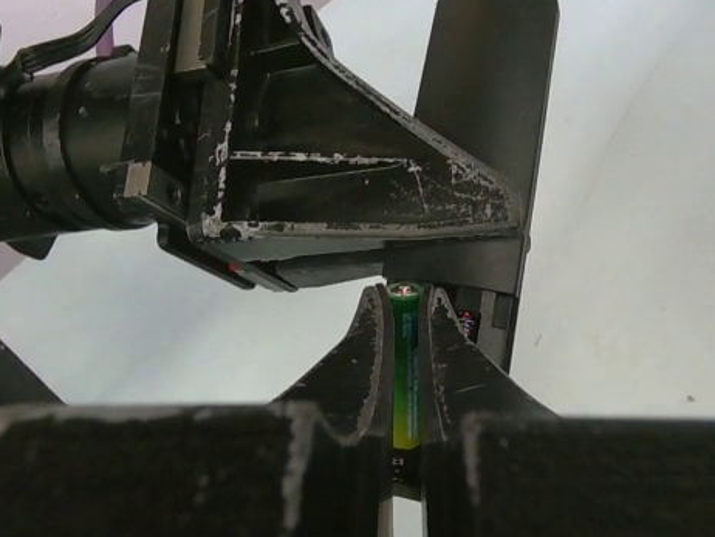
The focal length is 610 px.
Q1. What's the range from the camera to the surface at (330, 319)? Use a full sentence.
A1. Seen from the camera, the surface at (330, 319) lies at a depth of 48 cm.

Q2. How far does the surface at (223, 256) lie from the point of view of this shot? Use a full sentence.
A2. In camera coordinates, the surface at (223, 256) has a depth of 18 cm.

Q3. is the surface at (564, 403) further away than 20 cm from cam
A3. Yes.

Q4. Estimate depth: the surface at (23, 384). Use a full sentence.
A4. The z-distance from the camera to the surface at (23, 384) is 53 cm.

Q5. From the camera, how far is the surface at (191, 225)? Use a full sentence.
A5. Looking through the camera, the surface at (191, 225) is about 16 cm away.

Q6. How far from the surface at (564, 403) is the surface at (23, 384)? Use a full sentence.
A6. Measured point to point, the surface at (23, 384) and the surface at (564, 403) are 43 cm apart.

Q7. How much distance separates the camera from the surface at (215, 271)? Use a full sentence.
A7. As far as I can tell, the surface at (215, 271) is 19 cm from the camera.

